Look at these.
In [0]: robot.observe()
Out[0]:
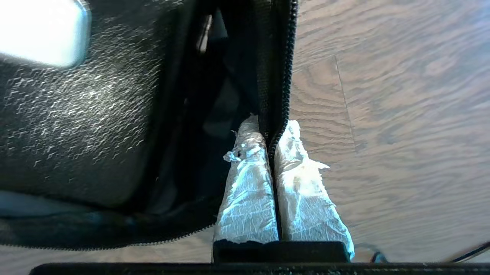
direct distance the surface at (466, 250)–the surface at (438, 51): 0.396 m.
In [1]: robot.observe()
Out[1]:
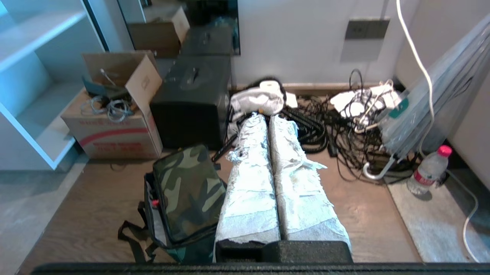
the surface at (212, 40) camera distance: 1.130 m.
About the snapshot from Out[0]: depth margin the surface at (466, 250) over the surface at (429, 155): 0.117 m.
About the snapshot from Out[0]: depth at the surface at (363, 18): 0.235 m.
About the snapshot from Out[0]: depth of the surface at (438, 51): 0.260 m.
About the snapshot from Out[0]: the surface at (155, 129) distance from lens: 0.240 m.
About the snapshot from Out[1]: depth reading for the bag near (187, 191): 0.712 m.
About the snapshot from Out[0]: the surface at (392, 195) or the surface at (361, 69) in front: The surface at (361, 69).
